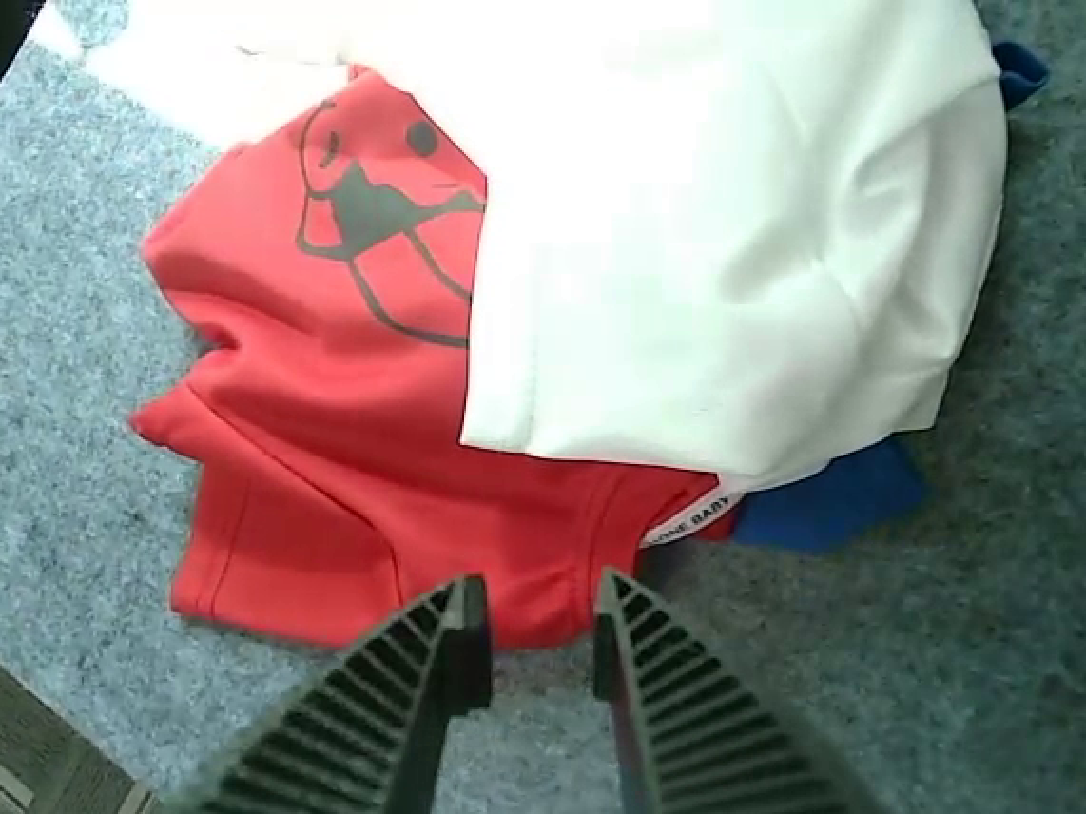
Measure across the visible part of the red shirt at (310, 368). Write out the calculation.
True span ≈ 18.2 cm
Endpoints: (183, 200), (520, 646)
Apparent span = sqrt((520 - 183)^2 + (646 - 200)^2) = 559 px
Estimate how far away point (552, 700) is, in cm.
27.2
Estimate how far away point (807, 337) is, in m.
0.188
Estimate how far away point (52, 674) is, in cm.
31.7
